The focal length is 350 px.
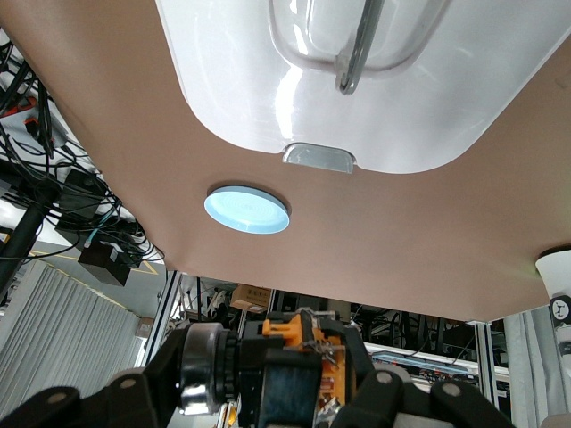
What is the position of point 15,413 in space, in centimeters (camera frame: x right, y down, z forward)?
(-7.6, 5.6, 9.7)

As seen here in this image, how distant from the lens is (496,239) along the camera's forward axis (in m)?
0.692

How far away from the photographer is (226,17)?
8.26 inches

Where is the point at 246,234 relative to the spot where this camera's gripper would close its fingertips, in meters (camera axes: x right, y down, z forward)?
(-0.094, -0.009, 0.727)

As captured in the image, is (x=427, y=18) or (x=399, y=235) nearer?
(x=427, y=18)

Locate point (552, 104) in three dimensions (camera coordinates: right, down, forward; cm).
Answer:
(30.6, -12.8, 39.4)

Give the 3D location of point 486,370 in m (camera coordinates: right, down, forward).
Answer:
(0.795, 0.620, 1.364)

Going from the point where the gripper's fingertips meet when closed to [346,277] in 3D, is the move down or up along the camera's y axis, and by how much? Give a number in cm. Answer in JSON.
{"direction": "down", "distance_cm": 13.2}

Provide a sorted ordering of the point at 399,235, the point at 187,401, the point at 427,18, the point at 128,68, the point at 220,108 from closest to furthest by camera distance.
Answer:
the point at 187,401 → the point at 427,18 → the point at 220,108 → the point at 128,68 → the point at 399,235

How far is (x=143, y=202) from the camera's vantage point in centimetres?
82.6

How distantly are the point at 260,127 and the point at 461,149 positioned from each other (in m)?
0.165

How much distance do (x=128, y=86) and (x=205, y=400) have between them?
480 millimetres

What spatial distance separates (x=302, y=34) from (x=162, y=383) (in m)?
0.202

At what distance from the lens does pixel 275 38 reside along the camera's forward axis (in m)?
0.218

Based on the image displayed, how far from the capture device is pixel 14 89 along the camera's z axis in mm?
514

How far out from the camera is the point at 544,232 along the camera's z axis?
63.7cm

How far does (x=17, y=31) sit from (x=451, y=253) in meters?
0.863

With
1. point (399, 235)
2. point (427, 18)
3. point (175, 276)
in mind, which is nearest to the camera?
point (427, 18)

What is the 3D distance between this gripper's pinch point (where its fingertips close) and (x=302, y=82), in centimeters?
17.4

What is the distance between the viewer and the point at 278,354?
13.0 cm

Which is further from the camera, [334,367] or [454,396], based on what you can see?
[334,367]

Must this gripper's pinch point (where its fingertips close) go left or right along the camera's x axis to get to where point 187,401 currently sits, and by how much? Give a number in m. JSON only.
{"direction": "left", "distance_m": 0.026}

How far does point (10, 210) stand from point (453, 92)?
122.4cm

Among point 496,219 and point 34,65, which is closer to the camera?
point 34,65

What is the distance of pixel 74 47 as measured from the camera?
440mm

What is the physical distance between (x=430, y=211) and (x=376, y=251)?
227 mm

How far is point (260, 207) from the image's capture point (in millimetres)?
728
